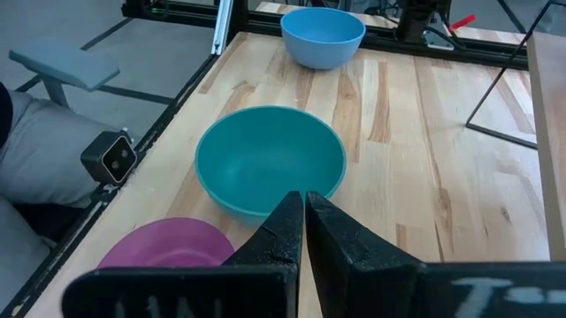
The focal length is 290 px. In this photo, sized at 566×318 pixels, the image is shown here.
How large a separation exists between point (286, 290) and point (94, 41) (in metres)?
3.024

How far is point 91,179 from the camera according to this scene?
0.620 m

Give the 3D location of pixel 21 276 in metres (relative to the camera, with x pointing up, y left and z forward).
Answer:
(-0.185, 0.405, 0.446)

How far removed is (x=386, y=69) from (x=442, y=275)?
0.569 metres

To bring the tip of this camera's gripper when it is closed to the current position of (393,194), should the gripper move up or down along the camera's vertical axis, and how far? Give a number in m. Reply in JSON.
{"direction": "down", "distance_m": 0.025}

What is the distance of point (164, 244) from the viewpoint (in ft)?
0.886

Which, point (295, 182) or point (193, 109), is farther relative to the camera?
point (193, 109)

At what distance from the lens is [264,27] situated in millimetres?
618

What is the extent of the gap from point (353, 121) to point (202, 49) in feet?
7.277

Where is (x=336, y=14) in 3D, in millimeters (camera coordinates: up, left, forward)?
(275, -106, 545)

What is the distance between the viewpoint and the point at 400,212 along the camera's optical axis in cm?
33.0

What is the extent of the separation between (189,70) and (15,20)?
1.904m

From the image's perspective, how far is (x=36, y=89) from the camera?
190.5cm

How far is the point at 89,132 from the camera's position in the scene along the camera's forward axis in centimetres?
63.2

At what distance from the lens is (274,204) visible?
12.70 inches

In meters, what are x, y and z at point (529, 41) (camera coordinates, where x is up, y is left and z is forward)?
(0.134, -0.283, 0.324)

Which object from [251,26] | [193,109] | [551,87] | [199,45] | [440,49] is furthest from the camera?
[199,45]

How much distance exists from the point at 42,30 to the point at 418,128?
327.8cm

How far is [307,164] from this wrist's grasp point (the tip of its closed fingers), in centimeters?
23.4

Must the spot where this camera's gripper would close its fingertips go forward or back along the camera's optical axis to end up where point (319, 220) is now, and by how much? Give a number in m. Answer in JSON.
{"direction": "back", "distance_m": 0.027}

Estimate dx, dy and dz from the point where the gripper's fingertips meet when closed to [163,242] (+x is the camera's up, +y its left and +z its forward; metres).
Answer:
(-0.060, 0.121, 0.160)

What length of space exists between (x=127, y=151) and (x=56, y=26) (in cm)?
313.8

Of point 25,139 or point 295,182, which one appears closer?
point 295,182

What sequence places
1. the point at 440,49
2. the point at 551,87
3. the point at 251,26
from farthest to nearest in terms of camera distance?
the point at 251,26, the point at 440,49, the point at 551,87

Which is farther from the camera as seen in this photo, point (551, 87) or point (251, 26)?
point (251, 26)

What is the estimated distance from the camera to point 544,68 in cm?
27.2

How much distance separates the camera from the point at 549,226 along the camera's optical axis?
16.2cm
